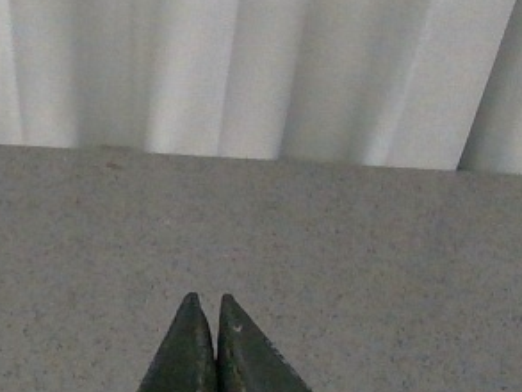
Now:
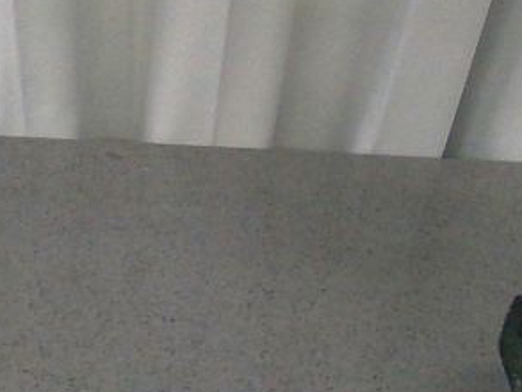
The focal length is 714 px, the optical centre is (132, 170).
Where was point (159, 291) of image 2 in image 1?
[161, 315]
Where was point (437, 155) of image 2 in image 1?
[452, 167]
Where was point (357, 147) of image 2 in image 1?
[369, 157]
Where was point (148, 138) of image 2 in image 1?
[151, 146]
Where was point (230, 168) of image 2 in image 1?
[236, 180]
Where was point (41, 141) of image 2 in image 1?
[39, 149]
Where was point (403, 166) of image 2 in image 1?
[416, 179]
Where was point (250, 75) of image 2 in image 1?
[257, 83]
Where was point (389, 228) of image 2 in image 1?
[402, 247]
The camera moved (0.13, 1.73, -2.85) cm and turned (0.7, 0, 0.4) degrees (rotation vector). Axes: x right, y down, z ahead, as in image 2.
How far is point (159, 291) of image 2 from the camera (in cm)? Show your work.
Same point in image 1: (161, 315)
Lens distortion: small
Corrected for the turn = (161, 315) rotated by (-0.7, 0, -0.4) degrees = (162, 324)
Shift in y = 324 - 291 = 33 px
Pixels from centre = 324 - 170 = 154 px
Depth = (focal length × move down - pixels from centre × move ahead) / shift = (714 × 1.73 - 154 × (-2.85)) / 33 = (1235.22 - (-438.9)) / 33 = 1674.12 / 33 = 50.7 cm
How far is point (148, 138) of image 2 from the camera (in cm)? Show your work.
Same point in image 1: (151, 146)
Lens distortion: small
Corrected for the turn = (151, 146) rotated by (-0.7, 0, -0.4) degrees = (151, 155)
Shift in y = 155 - 138 = 17 px
Pixels from centre = 155 - 170 = -15 px
Depth = (focal length × move down - pixels from centre × move ahead) / shift = (714 × 1.73 - (-15) × (-2.85)) / 17 = (1235.22 - 42.75) / 17 = 1192.47 / 17 = 70.1 cm
